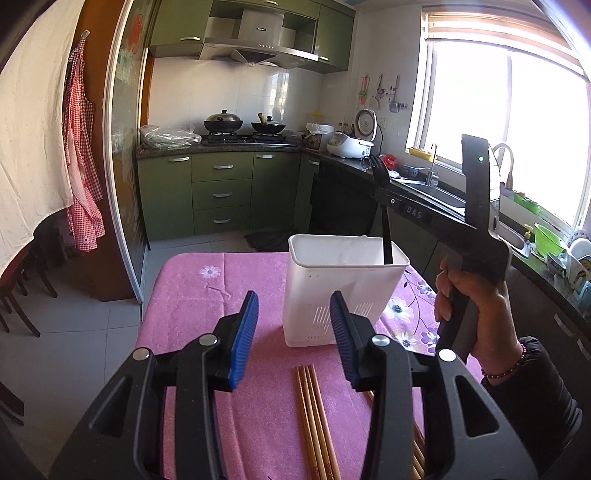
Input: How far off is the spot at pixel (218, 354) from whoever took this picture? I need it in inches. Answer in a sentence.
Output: The spot at pixel (218, 354) appears at a camera distance of 3.1 inches.
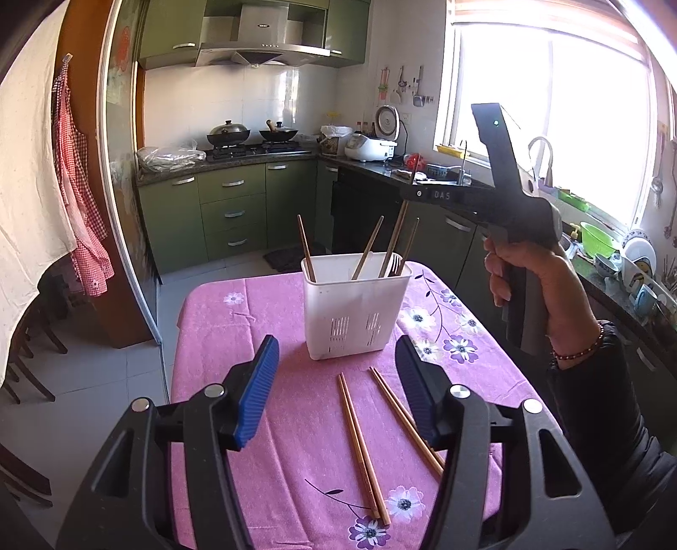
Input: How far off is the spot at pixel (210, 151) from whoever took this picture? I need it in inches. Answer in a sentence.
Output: The spot at pixel (210, 151) appears at a camera distance of 66.2 inches.
